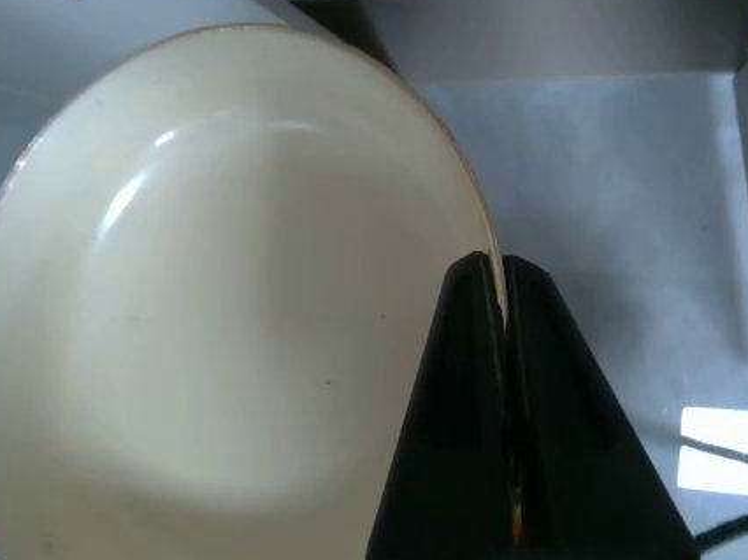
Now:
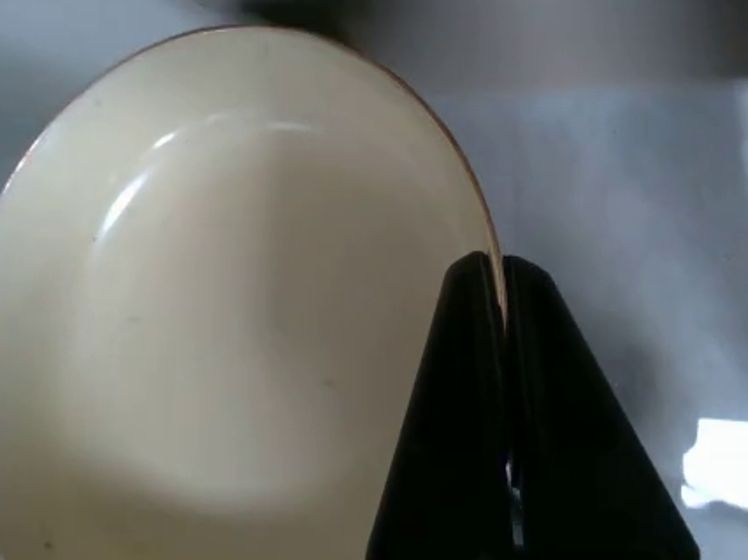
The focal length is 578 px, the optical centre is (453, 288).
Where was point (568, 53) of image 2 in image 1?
[564, 48]
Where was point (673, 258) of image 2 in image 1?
[655, 228]
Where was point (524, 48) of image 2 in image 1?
[526, 43]
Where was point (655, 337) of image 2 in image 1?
[639, 298]
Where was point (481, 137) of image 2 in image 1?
[489, 122]
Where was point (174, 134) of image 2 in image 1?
moved
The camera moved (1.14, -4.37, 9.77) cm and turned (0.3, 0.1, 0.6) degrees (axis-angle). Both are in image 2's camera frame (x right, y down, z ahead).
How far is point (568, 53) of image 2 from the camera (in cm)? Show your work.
In image 1: (564, 48)
Lens distortion: small
Corrected for the turn = (564, 48) rotated by (-0.3, -0.1, -0.6) degrees = (560, 50)
Shift in x = 560 − 568 = -8 px, too small to triangulate
Estimated depth ≈ 54.5 cm
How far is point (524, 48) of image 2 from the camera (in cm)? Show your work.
In image 1: (526, 43)
Lens distortion: small
Corrected for the turn = (526, 43) rotated by (-0.3, -0.1, -0.6) degrees = (522, 46)
Shift in x = 522 − 524 = -2 px, too small to triangulate
Estimated depth ≈ 55.4 cm
